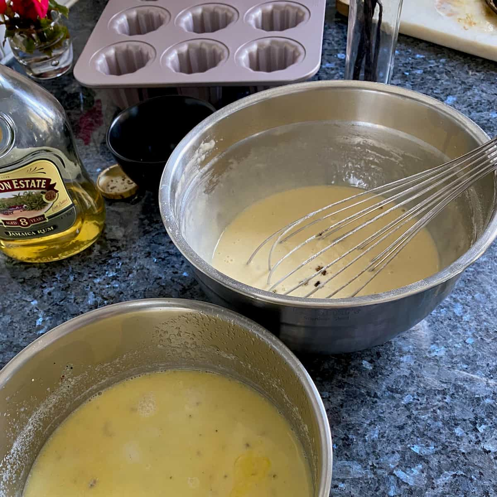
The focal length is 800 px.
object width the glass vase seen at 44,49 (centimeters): 6.1
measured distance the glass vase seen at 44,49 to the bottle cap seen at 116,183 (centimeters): 20.2
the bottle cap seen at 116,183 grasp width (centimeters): 4.0
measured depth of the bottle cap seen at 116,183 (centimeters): 78.6
